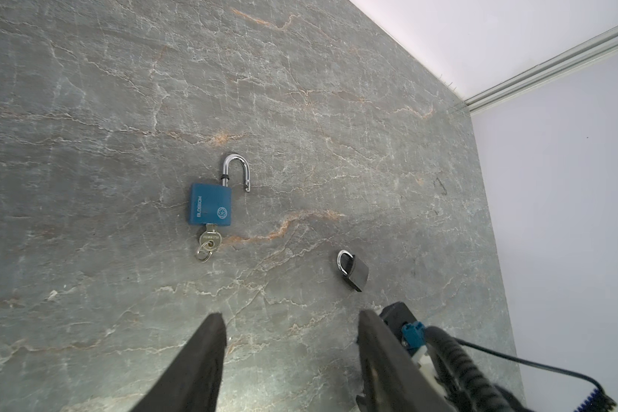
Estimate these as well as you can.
1. Sweeping the gripper from the image's right edge toward its left edge, which object does it meet first, the small dark grey padlock at (354,270) or the key at (208,238)?
the small dark grey padlock
2. In the horizontal range covered by the small dark grey padlock at (354,270) and the blue padlock at (210,208), is the blue padlock at (210,208) at the right or left end?
left
3. Does hugging the right side of the frame give more or less clearance from the blue padlock at (210,208) than hugging the left side?
more
